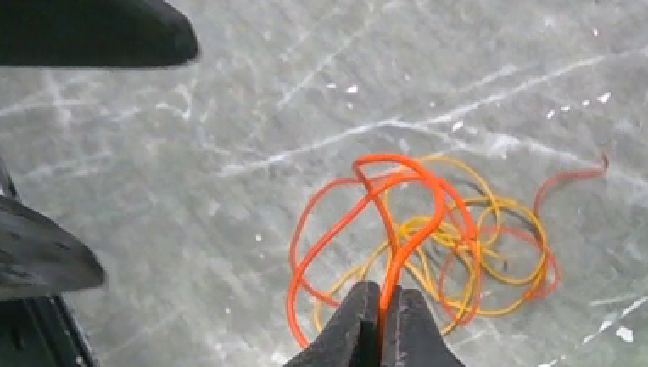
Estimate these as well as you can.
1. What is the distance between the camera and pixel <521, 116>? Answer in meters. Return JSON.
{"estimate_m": 0.403}
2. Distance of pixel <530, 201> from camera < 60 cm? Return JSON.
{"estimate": true}
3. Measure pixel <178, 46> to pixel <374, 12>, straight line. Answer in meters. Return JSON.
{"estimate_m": 0.278}
